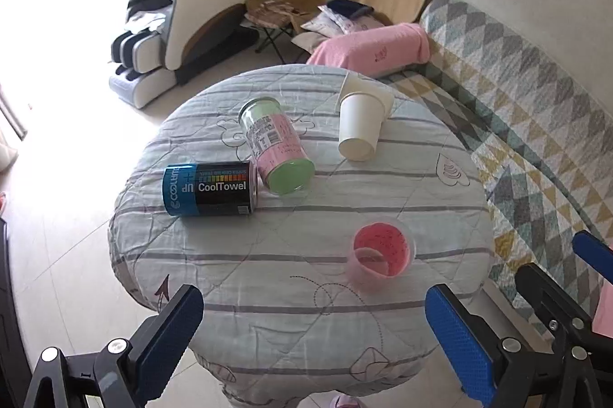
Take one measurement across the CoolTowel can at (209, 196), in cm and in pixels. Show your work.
Real size ≈ 6.1 cm
Edge pixels: (208, 163), (210, 215)
Size in the image = √((210 − 208)² + (215 − 163)²) = 52 px
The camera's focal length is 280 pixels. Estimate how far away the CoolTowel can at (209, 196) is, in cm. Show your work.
Depth = focal length × real size / size in the image = 280 × 6.1 / 52 = 32.8 cm
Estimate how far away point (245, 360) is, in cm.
25.5
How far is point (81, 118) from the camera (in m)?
1.446
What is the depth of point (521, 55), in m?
0.826
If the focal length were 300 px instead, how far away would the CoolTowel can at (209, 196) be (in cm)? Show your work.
Depth = focal length × real size / size in the image = 300 × 6.1 / 52 = 35.2 cm
